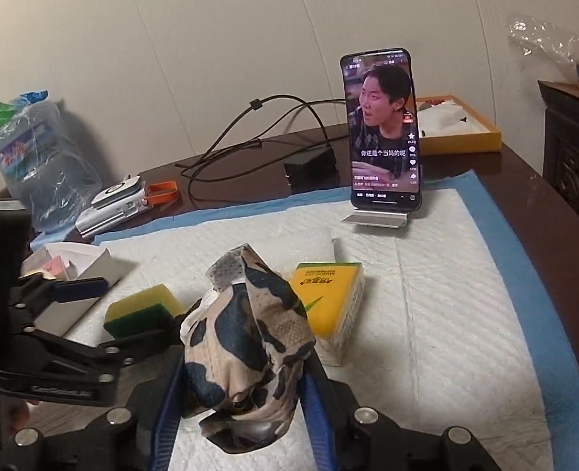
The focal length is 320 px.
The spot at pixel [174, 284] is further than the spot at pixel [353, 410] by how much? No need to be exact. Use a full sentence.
Relative to the camera, the spot at pixel [174, 284] is deeper than the spot at pixel [353, 410] by 24 centimetres.
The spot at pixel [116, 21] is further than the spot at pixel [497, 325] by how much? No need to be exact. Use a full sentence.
Relative to the camera, the spot at pixel [116, 21] is deeper than the spot at pixel [497, 325] by 46 centimetres.
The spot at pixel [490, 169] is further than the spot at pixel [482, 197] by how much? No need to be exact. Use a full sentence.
Relative to the camera, the spot at pixel [490, 169] is deeper than the spot at pixel [482, 197] by 5 centimetres.
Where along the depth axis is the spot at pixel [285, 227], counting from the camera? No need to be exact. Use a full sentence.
Relative to the camera, the spot at pixel [285, 227] sits at a depth of 35 centimetres.
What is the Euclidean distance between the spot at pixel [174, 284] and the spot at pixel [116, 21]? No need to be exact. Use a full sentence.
The 3D distance between the spot at pixel [174, 284] and the spot at pixel [116, 21] comes to 79 centimetres.
